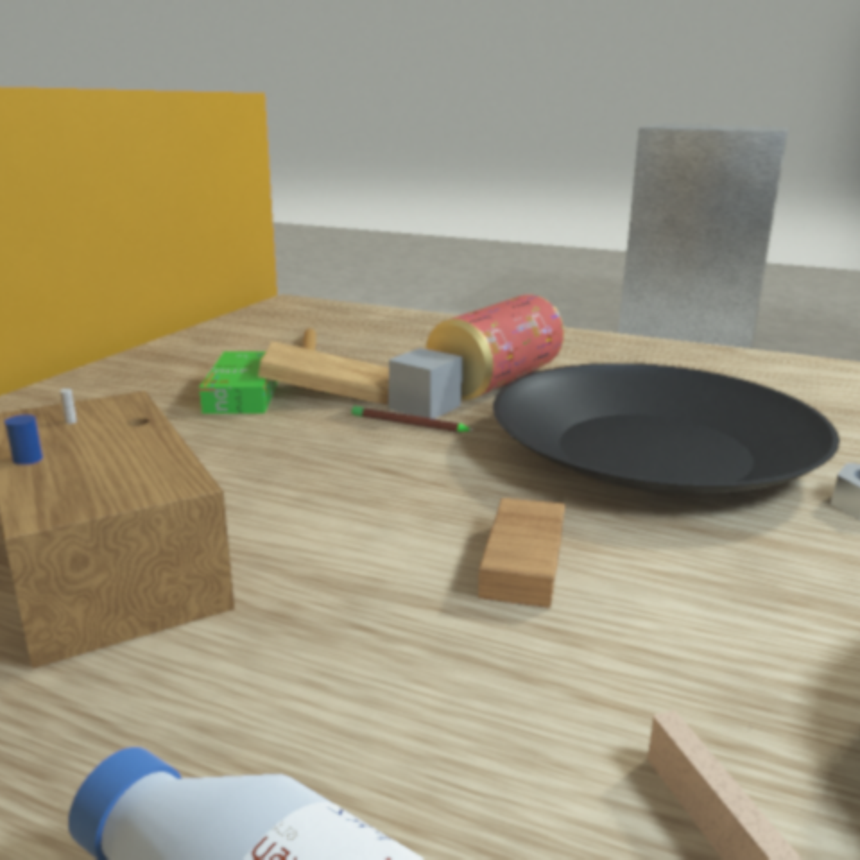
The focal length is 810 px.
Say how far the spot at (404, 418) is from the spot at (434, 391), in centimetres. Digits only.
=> 3.1
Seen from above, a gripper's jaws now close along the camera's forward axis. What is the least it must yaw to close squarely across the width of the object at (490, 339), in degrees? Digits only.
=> 53
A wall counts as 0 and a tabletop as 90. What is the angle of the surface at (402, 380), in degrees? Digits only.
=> 0
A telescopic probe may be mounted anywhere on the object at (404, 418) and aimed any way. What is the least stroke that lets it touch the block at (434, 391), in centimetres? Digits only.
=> 1.0
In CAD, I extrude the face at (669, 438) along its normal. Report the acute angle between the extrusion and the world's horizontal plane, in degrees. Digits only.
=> 90
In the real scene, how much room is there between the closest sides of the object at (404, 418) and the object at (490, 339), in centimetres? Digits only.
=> 5.3
